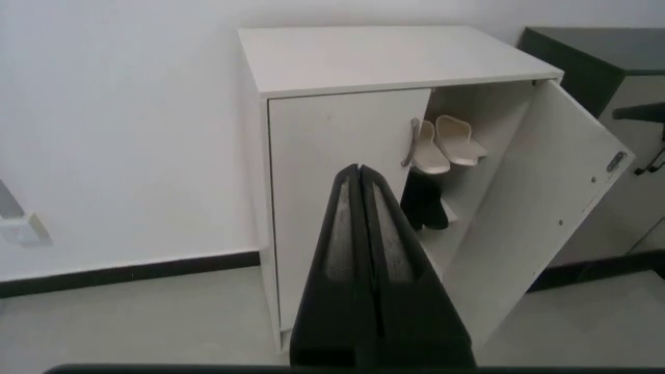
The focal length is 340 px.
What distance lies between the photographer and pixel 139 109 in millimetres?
585

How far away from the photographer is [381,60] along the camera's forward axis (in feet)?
1.426

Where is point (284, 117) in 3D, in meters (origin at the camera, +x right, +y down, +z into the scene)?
(-0.049, -0.076, 0.360)

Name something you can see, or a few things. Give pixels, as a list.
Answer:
- closed door [329, 176]

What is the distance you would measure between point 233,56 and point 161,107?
0.157 m

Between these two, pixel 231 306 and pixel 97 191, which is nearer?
pixel 97 191

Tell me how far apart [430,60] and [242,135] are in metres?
0.372

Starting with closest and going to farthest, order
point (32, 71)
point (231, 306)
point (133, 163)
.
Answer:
point (32, 71) → point (133, 163) → point (231, 306)

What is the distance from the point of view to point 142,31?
0.514 metres

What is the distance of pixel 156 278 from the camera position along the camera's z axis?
845 millimetres

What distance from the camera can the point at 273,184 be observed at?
0.411 metres

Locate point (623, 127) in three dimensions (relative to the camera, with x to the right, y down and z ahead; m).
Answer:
(0.501, -0.107, 0.573)

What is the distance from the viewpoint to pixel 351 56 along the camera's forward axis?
440 millimetres

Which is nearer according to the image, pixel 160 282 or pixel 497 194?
pixel 497 194

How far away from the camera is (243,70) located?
471 mm

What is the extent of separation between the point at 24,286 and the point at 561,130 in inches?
44.05

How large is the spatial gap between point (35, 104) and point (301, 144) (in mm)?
476

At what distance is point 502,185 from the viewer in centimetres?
59.9
